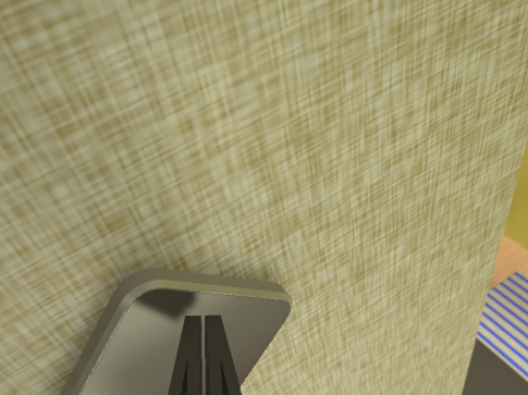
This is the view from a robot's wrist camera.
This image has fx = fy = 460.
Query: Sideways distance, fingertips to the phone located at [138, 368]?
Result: left: 2.0 centimetres
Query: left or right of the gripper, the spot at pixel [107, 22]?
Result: left
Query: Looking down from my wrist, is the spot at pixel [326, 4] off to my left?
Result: no
